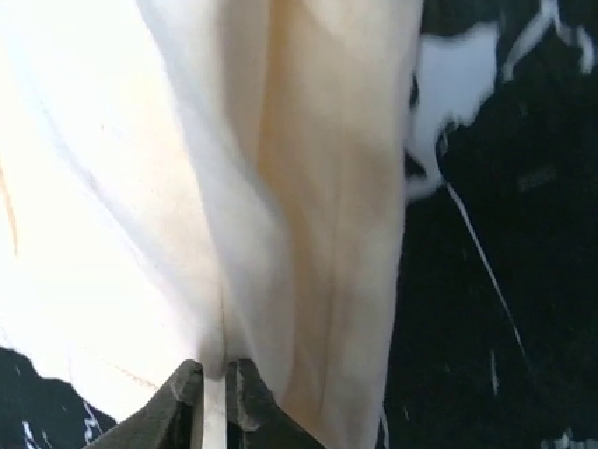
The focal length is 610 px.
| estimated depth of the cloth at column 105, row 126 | 13 centimeters |
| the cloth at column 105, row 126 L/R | left |
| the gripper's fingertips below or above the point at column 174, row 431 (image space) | above |
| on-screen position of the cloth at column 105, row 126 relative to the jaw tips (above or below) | above |
